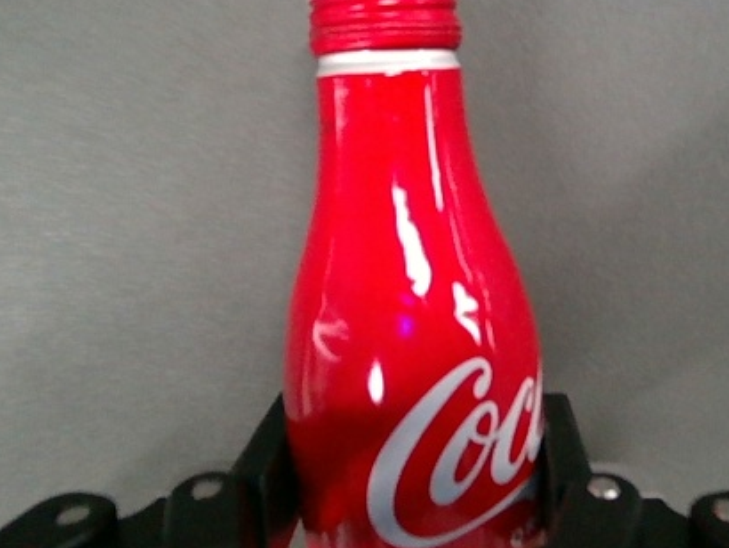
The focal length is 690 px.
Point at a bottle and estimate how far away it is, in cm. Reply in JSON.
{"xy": [411, 360], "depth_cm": 11.4}
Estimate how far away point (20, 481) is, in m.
0.166
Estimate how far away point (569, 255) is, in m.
0.169
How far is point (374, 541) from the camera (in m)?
0.118
